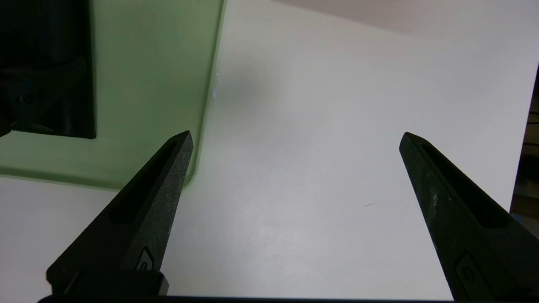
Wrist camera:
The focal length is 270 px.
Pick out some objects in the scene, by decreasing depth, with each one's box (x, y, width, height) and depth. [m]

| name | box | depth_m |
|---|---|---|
| green tray | [0, 0, 224, 189] | 0.276 |
| black plastic object | [400, 133, 139, 168] | 0.065 |

